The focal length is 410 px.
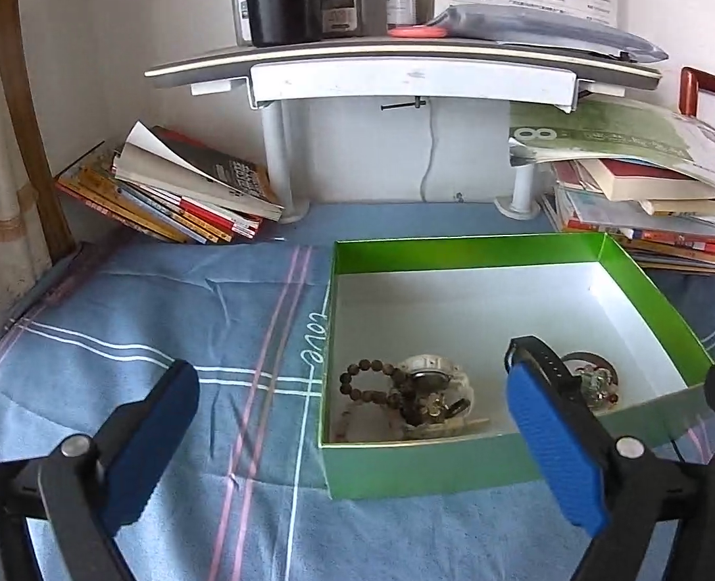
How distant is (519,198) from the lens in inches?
21.00

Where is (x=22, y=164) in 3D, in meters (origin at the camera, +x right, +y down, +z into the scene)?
(-0.404, -0.139, 0.345)

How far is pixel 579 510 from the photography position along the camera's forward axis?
0.211ft

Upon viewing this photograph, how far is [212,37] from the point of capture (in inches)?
18.49

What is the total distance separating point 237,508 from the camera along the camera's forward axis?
0.761ft

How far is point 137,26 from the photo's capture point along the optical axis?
1.480 feet

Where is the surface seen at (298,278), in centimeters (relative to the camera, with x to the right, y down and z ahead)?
(-6.3, -1.3, 43.5)

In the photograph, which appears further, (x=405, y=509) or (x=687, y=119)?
(x=687, y=119)

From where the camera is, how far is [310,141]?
570 mm

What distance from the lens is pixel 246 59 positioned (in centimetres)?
25.7

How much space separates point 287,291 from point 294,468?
0.20 meters

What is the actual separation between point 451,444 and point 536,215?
0.45 meters

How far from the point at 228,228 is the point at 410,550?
0.42m

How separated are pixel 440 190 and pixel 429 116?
0.397 feet

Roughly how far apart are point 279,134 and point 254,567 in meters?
0.48

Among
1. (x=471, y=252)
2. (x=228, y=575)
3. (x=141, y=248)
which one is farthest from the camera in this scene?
(x=141, y=248)

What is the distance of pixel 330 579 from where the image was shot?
195 mm

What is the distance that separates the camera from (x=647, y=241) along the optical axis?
1.301 feet

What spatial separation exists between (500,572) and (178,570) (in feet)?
0.64

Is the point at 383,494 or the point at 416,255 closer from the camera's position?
the point at 383,494

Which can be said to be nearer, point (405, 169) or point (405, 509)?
point (405, 509)

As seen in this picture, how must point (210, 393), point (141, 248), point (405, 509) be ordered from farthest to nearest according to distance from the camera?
point (141, 248)
point (210, 393)
point (405, 509)

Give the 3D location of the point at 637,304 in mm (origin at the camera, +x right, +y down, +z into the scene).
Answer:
(253, 19, 304)
